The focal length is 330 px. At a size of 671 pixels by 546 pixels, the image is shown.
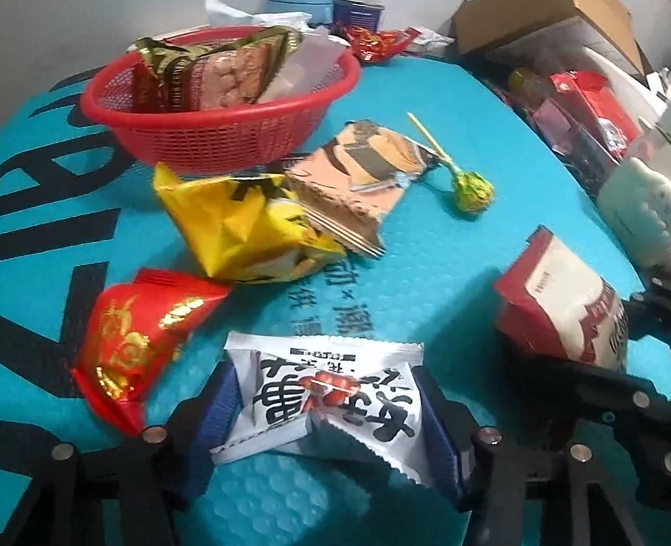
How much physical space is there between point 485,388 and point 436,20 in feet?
1.77

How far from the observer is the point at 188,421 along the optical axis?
3.06 inches

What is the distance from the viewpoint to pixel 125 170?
18.1 centimetres

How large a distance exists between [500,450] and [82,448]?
5.76 inches

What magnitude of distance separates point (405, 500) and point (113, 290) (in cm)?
13.2

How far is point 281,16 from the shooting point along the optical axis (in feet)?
0.97

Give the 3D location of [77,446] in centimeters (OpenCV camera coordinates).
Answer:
(-10.3, 6.9, 9.0)

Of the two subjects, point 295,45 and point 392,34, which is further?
point 392,34

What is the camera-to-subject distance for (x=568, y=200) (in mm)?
227

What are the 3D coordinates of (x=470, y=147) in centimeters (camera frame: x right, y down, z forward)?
(11.2, -10.3, 24.6)

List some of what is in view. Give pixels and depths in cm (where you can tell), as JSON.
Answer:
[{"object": "mint figure bottle", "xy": [651, 209]}, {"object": "cardboard box", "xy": [549, 8]}, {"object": "lollipop", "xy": [472, 190], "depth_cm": 18.4}, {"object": "teal mat", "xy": [429, 252], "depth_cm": 17.4}, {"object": "white snack packet", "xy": [337, 404], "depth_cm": 9.1}, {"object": "cake-roll pack", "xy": [358, 177], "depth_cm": 16.8}]

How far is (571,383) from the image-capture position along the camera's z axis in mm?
91

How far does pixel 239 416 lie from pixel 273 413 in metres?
0.01

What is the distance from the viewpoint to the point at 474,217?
198 mm

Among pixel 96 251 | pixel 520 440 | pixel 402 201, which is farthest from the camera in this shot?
pixel 402 201

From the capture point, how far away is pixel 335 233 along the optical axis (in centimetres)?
15.8

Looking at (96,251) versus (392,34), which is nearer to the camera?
(96,251)

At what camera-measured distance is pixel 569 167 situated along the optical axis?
0.30 metres
